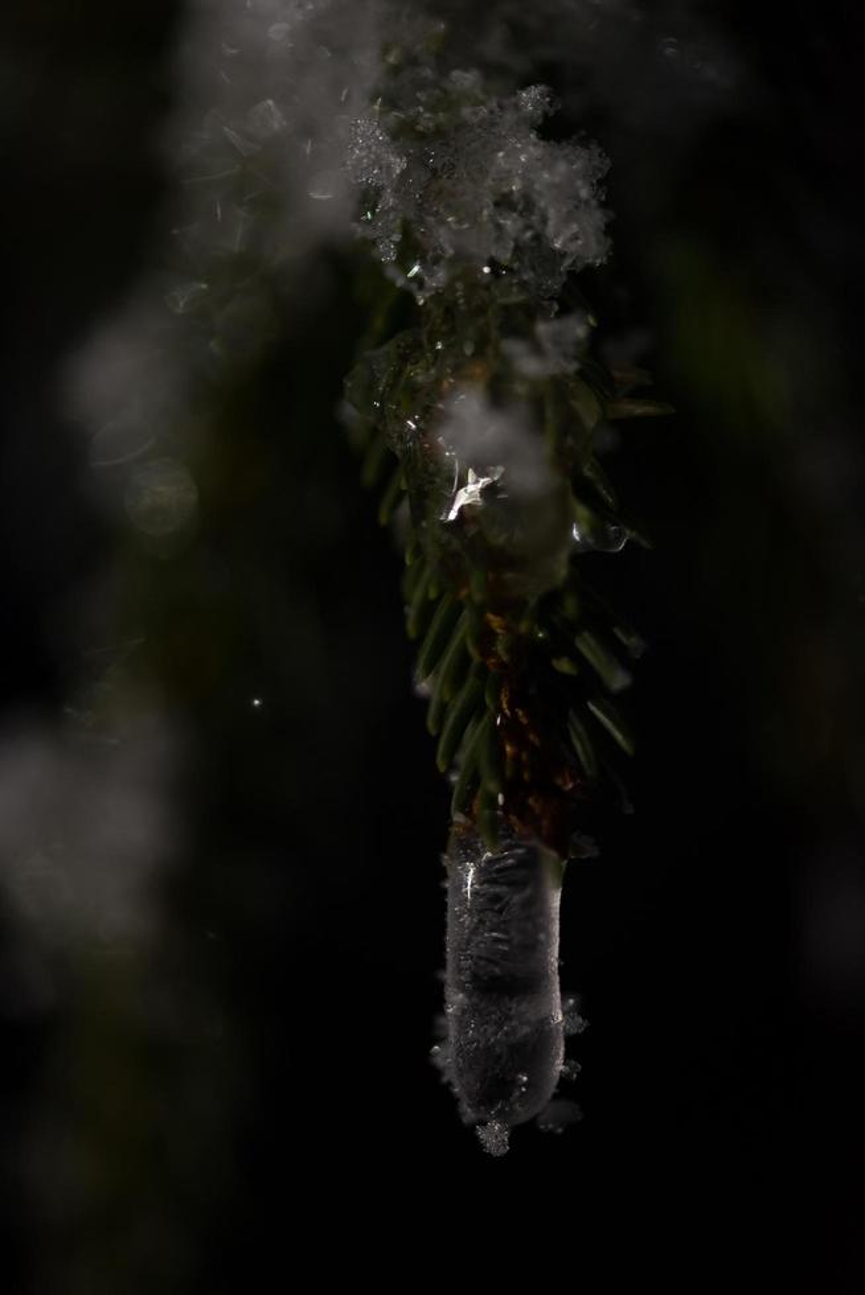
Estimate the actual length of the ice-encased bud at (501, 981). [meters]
Roughly 0.028 meters.
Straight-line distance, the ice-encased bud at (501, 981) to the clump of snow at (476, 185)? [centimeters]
Roughly 6.8 centimeters.
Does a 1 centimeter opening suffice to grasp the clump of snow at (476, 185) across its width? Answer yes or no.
No.
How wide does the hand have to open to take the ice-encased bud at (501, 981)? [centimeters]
Roughly 1.0 centimeters.
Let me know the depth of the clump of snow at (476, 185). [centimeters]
Roughly 15.7 centimeters.
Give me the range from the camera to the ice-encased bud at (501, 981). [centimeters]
Roughly 16.7 centimeters.
